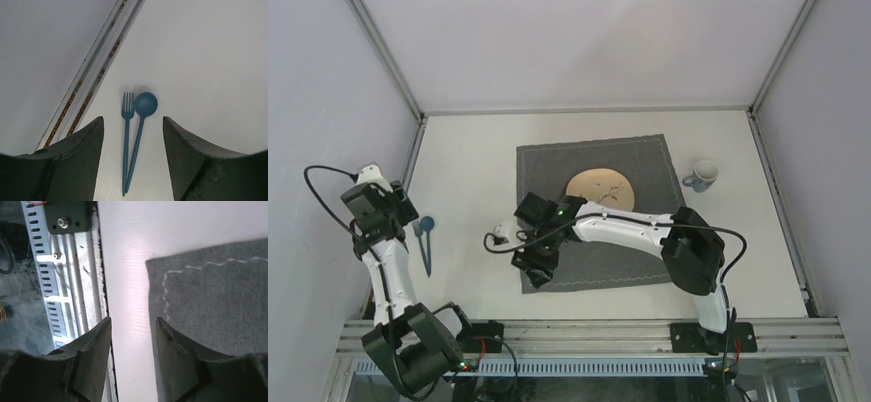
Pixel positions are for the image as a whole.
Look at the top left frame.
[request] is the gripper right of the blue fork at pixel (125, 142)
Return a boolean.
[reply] true
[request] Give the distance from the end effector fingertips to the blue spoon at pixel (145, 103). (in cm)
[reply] The Euclidean distance from the gripper fingertips to the blue spoon at pixel (145, 103) is 13.9 cm.
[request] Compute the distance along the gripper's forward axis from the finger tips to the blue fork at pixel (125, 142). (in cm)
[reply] The gripper's remaining advance to be level with the blue fork at pixel (125, 142) is 4.6 cm.
